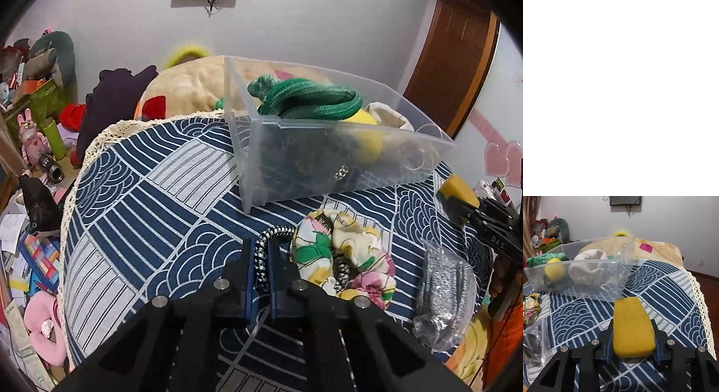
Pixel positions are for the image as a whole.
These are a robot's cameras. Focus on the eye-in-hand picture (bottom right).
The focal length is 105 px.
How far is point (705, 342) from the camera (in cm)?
10.6
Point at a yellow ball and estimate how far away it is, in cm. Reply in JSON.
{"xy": [554, 269], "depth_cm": 13.5}
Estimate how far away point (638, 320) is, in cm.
10.0
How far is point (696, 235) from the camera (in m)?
1.105
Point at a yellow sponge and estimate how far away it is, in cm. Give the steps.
Location: (633, 329)
Endpoints: (613, 329), (652, 325)
Apparent span = sqrt((652 - 613)^2 + (329 - 325)^2) = 39 px
True span ≈ 3.7 cm
Depth = focal length * true span / apparent span = 105 * 3.7 / 39 = 10.0 cm
